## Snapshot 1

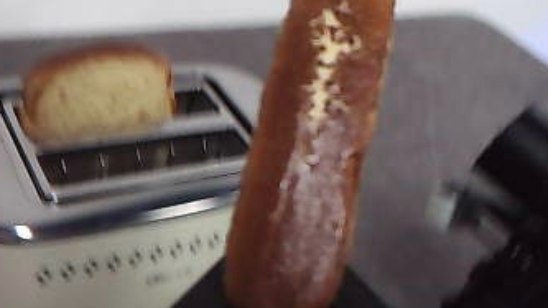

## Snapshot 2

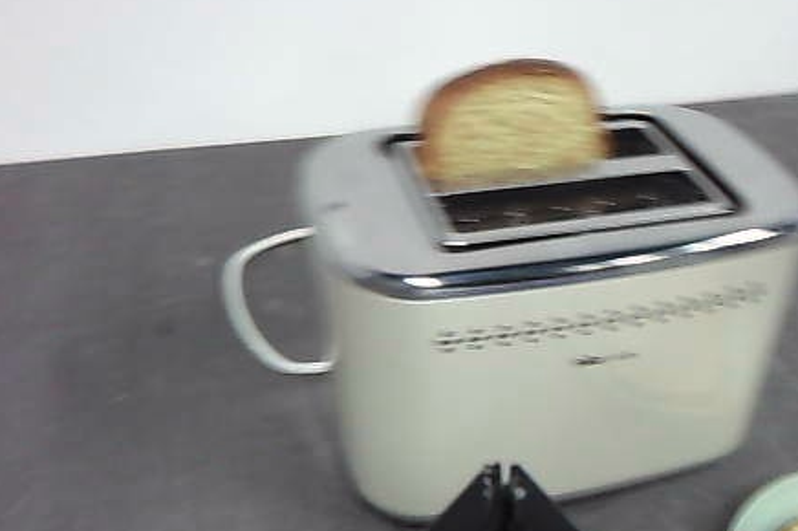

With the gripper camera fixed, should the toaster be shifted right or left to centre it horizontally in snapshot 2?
left
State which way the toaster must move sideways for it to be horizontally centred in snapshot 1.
right
